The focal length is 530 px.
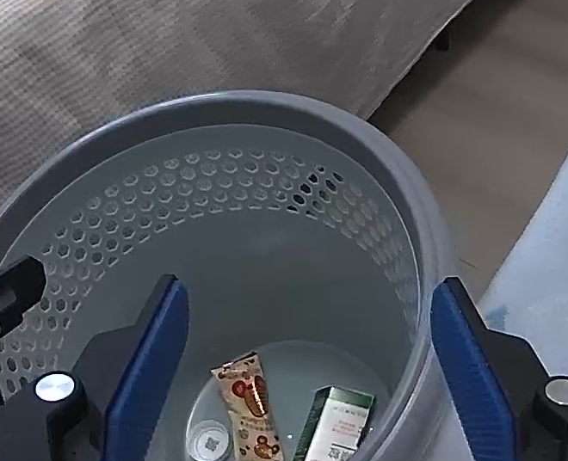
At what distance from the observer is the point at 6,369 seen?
0.271m

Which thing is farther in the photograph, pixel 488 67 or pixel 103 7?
pixel 488 67

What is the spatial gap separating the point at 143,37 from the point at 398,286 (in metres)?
0.357

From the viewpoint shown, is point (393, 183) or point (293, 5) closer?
point (393, 183)

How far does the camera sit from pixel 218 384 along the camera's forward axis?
0.450 meters

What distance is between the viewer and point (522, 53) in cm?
94.0

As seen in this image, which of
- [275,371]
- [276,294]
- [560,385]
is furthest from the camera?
[275,371]

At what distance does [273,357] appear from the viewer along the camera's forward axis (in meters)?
0.461

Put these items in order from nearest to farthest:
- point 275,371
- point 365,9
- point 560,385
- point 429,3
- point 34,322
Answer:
point 560,385
point 34,322
point 275,371
point 365,9
point 429,3

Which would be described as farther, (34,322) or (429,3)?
(429,3)

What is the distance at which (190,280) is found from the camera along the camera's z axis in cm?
40.0

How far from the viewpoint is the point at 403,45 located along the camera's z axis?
793 mm

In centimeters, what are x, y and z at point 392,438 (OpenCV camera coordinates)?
(3.5, 7.0, 16.4)

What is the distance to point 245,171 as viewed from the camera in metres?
0.333

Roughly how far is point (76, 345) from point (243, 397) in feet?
0.509

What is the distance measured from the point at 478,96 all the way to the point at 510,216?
274 millimetres

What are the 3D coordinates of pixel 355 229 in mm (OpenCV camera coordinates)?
(42, 0, 311)

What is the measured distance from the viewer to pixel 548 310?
0.679ft

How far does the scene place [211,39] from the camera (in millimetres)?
539

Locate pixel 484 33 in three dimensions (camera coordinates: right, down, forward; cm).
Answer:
(42.3, -40.5, 99.6)

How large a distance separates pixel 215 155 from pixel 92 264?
0.377 ft

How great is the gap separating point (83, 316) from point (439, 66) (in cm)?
84.9

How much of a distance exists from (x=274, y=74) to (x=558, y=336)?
506 mm
